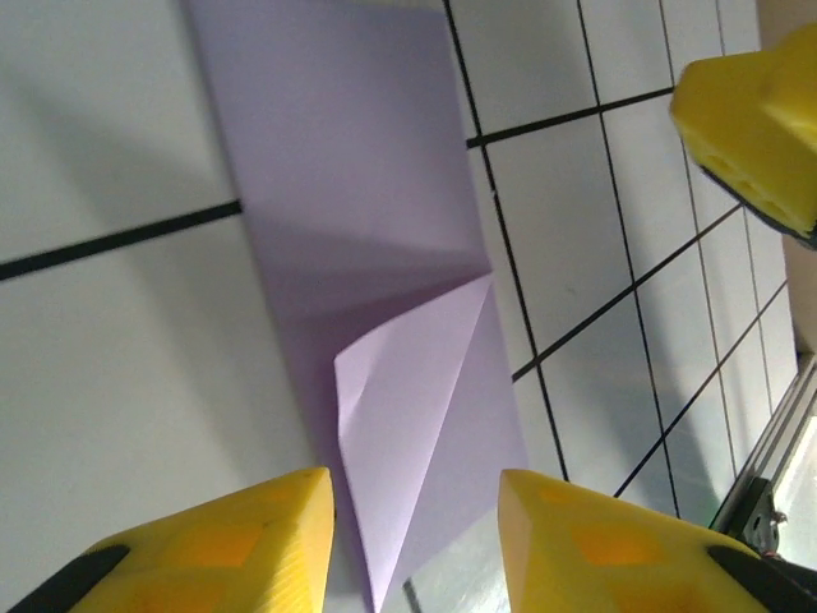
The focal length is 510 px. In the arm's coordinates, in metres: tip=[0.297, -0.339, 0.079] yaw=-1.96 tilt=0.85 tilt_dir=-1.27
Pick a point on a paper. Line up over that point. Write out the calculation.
Paper: pixel (336, 95)
Going straight down, the gripper lands at: (254, 433)
Gap right in the image ≈ 0.026 m
Gap up in the image ≈ 0.106 m
Image right, in the arm's axes = (cos(yaw), sin(yaw)) = (cos(-1.96), sin(-1.96)) = (-0.379, -0.925)
Image up, in the arm's axes = (-sin(yaw), cos(yaw)) = (0.925, -0.379)
Move = gap right × image right + gap up × image up = 0.026 × (-0.379, -0.925) + 0.106 × (0.925, -0.379) = (0.088, -0.064) m
Goal = tip + move = (0.297, -0.339) + (0.088, -0.064) = (0.385, -0.403) m
Length of the move = √(0.088² + (-0.064)²) = 0.109 m
Lined up before the move (within 0.02 m)? 0.109 ≥ 0.02, so no
